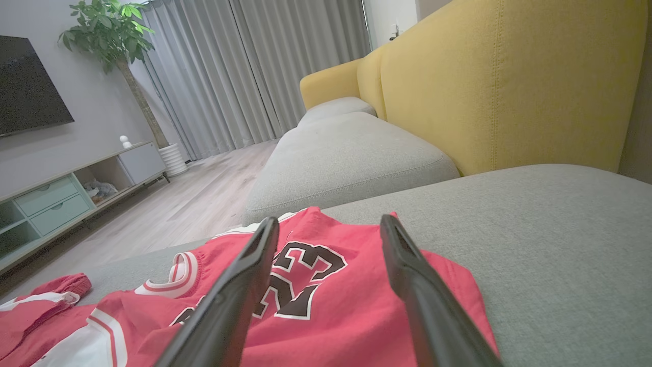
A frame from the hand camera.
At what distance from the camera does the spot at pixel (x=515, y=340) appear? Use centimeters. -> 16.1
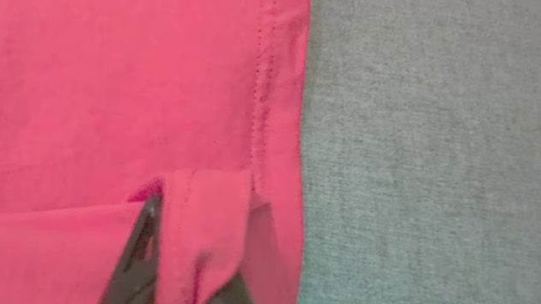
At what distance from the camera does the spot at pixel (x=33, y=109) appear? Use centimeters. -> 13.1
